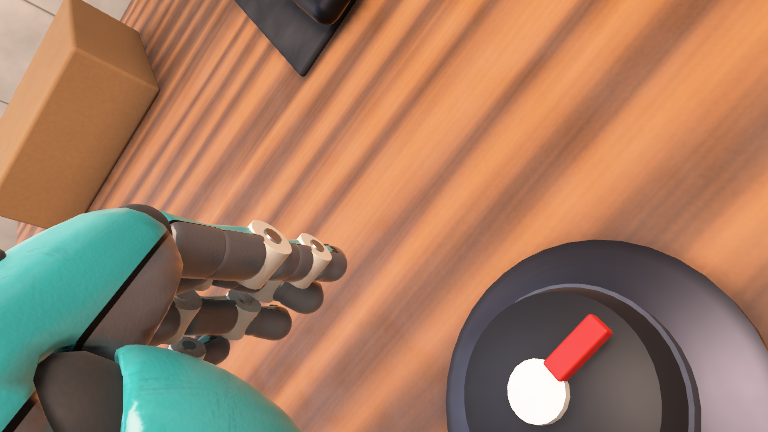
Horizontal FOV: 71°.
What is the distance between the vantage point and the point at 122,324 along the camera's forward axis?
0.204ft

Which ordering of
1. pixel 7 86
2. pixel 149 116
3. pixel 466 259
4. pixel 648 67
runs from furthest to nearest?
pixel 7 86 > pixel 149 116 > pixel 466 259 > pixel 648 67

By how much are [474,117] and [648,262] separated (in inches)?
4.83

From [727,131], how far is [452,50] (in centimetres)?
15.7

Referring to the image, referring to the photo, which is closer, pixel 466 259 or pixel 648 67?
pixel 648 67

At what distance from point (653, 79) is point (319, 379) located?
8.65 inches

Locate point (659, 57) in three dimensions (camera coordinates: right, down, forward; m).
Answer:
(0.113, -0.065, 0.221)

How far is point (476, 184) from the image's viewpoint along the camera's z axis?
10.47 inches

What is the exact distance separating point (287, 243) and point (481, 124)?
7.23 inches

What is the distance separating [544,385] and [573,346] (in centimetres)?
1.6

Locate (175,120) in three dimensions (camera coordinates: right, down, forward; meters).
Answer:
(-0.223, -0.102, 0.577)

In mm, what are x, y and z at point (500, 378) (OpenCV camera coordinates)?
(40, 55, 184)

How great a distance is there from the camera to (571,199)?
8.97 inches

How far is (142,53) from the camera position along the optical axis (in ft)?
2.34

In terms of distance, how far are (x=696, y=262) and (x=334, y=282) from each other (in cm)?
18.9

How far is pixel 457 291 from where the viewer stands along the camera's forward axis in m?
0.25

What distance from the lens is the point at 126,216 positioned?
0.256 feet

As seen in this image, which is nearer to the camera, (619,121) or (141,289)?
(141,289)

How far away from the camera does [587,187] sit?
225mm

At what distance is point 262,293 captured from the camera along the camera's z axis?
133mm

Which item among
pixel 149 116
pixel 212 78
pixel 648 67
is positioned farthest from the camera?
pixel 149 116

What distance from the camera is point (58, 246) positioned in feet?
0.21

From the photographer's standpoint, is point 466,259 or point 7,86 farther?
point 7,86
